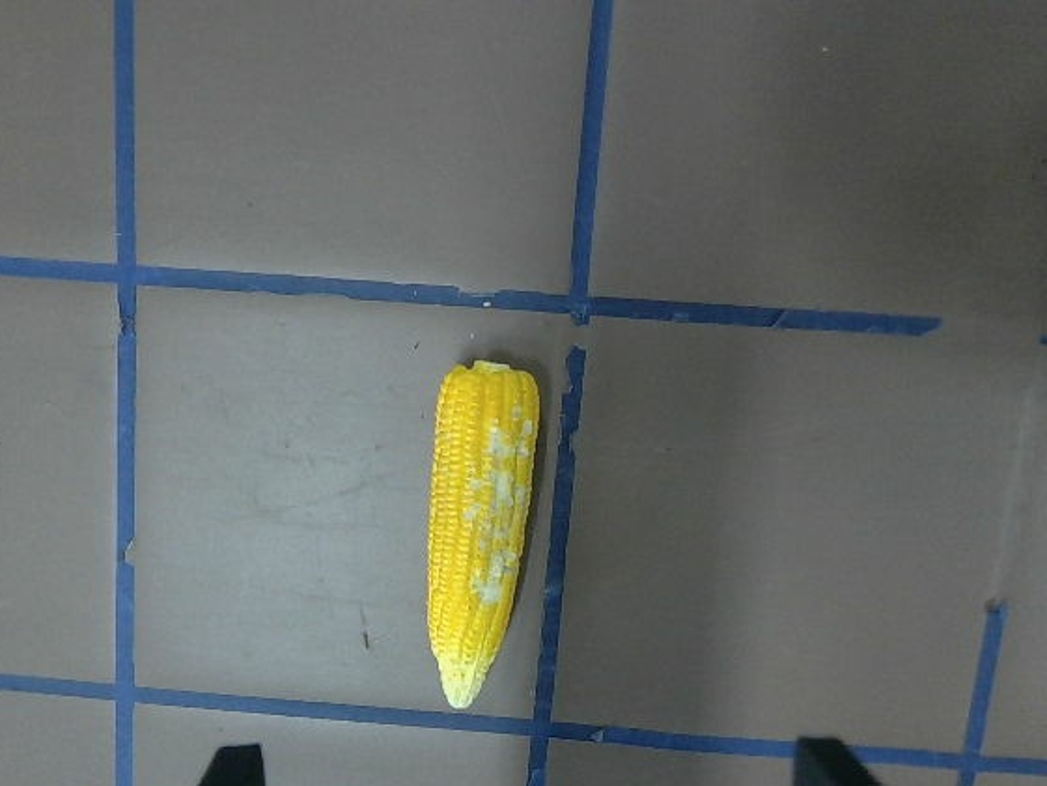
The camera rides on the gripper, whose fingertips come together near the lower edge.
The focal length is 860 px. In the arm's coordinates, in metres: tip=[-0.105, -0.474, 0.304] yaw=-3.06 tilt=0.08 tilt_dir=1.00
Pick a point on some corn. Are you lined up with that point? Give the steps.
Corn: at (484, 434)
Spot straight below the gripper: (507, 475)
Offset right in the picture ~ -0.011 m
Offset up in the picture ~ 0.021 m
Picture right, in the arm's axes = (cos(yaw), sin(yaw)) = (cos(-3.06), sin(-3.06)) = (-0.997, -0.082)
Picture up, in the arm's axes = (-sin(yaw), cos(yaw)) = (0.082, -0.997)
Move = offset right * picture right + offset up * picture up = -0.011 * (-0.997, -0.082) + 0.021 * (0.082, -0.997) = (0.013, -0.020) m
Target = tip + move = (-0.105, -0.474) + (0.013, -0.020) = (-0.092, -0.494) m
Length of the move = sqrt(0.013**2 + (-0.020)**2) = 0.024 m
Lined up (within 0.02 m)? 0.024 >= 0.02, so no
